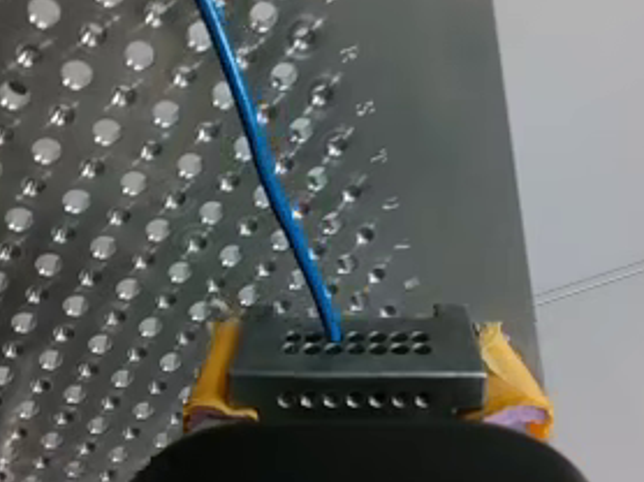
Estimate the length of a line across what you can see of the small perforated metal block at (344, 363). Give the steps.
Physical span ≈ 3.9 cm
Edges: (232, 365), (480, 362)
Apparent span = √((480 - 232)² + (365 - 362)²) = 248 px
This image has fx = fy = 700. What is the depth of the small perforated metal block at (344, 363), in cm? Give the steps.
Distance = focal length × physical span / apparent span = 700 × 3.9 / 248 = 11.0 cm
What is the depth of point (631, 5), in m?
0.93
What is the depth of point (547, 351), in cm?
108.9
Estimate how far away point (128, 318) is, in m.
0.27
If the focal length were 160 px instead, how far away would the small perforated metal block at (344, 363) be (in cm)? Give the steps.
Distance = focal length × physical span / apparent span = 160 × 3.9 / 248 = 2.5 cm
